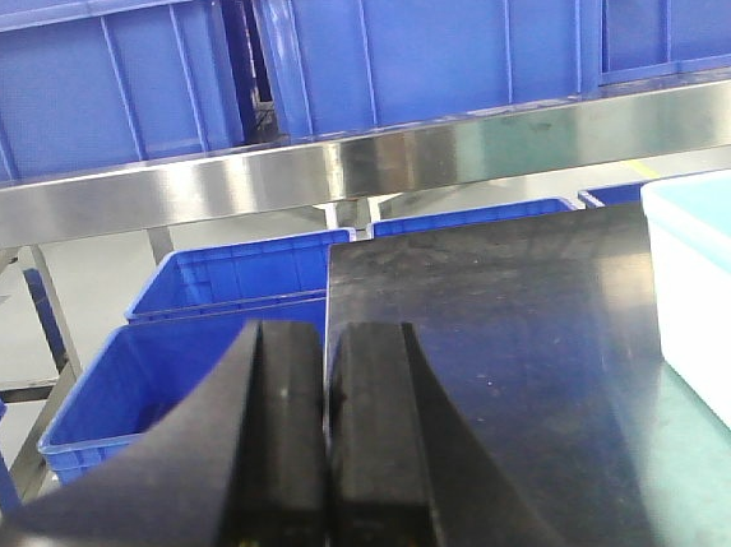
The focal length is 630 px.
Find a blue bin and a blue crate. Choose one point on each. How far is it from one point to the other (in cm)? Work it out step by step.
Blue bin: pixel (422, 32), depth: about 61.1 cm
Blue crate: pixel (148, 366), depth: about 108.4 cm
Offset across the image: about 57.9 cm
Depth offset = 108.4 - 61.1 = 47.3 cm
Straight-line distance = sqrt(offset across the image^2 + depth offset^2) = sqrt(57.9^2 + 47.3^2) = 74.8 cm
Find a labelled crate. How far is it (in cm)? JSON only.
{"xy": [667, 4], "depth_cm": 70.9}
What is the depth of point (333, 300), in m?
0.500
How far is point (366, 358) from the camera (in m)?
0.100
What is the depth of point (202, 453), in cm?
7.4
